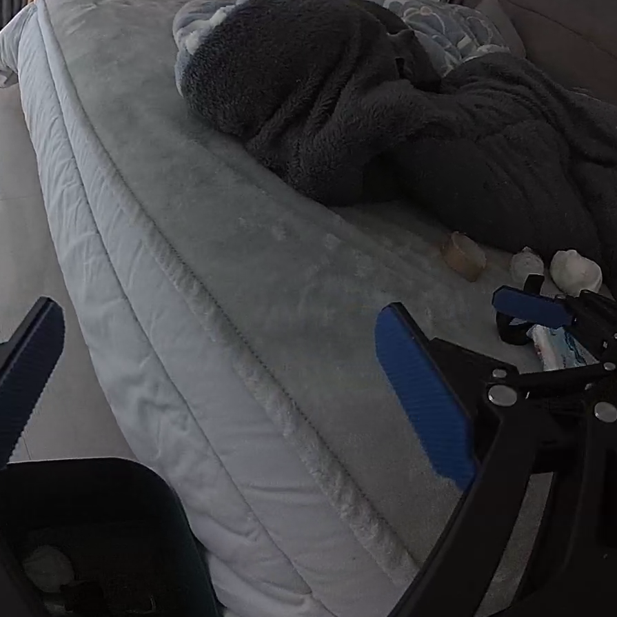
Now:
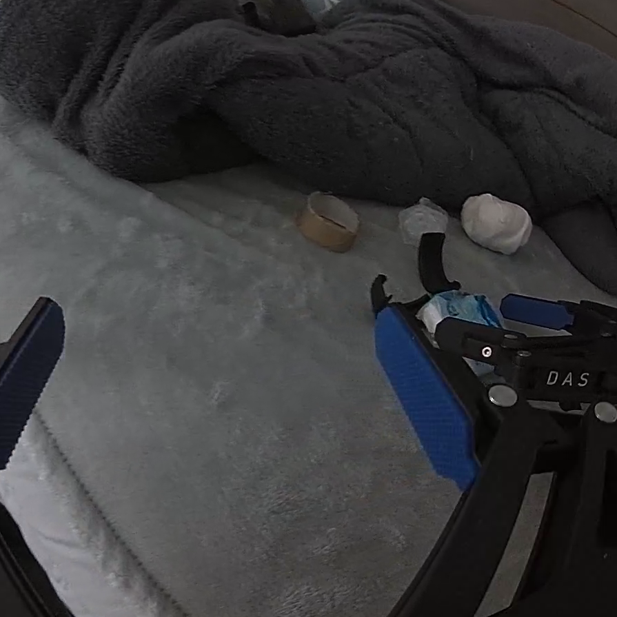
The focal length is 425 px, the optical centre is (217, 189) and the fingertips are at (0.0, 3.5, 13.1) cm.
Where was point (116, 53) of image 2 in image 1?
[321, 94]
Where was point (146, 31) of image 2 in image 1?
[349, 80]
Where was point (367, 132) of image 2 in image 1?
[496, 188]
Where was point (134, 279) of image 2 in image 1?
[343, 283]
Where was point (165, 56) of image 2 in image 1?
[374, 108]
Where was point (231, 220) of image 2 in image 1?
[397, 245]
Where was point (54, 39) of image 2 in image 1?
[270, 71]
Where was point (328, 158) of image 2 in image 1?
[468, 206]
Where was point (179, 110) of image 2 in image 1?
[374, 153]
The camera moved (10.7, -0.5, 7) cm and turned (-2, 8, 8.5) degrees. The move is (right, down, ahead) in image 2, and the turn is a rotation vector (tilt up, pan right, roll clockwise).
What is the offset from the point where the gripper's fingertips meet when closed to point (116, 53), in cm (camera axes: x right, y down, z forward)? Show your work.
Match in image 1: (321, 94)
Lens distortion: too large to triangulate
Depth ~ 31.1 cm
Right of the camera ~ -7.8 cm
Down from the camera ~ -10.5 cm
Offset = (right, down, depth) - fingertips = (-7.8, -10.5, 31.1) - (0.0, 3.5, 13.1) = (-7.8, -14.0, 18.0) cm
Between the fingers? no
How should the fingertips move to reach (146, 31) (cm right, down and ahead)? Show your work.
Match in image 1: (349, 80)
Lens distortion: too large to triangulate
Depth ~ 30.8 cm
Right of the camera ~ -5.5 cm
Down from the camera ~ -12.1 cm
Offset = (right, down, depth) - fingertips = (-5.5, -12.1, 30.8) - (0.0, 3.5, 13.1) = (-5.5, -15.6, 17.7) cm
Between the fingers? no
